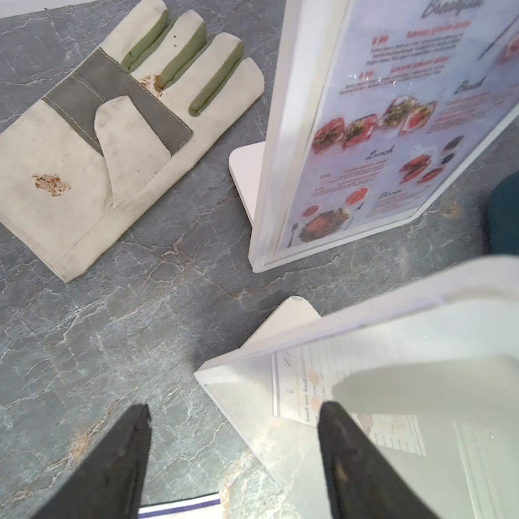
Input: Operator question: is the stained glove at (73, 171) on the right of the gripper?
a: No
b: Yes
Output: a
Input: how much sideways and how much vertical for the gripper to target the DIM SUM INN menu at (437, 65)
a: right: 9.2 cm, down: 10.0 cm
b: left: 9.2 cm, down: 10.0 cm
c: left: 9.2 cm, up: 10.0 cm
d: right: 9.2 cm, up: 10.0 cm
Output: d
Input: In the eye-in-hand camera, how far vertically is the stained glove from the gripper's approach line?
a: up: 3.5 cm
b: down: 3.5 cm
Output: a
